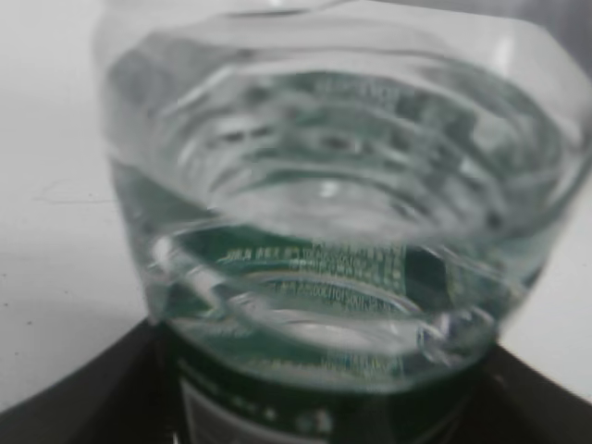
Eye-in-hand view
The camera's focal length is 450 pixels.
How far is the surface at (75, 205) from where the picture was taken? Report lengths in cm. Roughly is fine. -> 21 cm.
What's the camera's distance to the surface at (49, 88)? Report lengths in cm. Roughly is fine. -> 29 cm.
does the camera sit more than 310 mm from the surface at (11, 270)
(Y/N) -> N.
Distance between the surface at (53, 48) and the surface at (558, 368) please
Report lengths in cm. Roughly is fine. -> 35 cm.
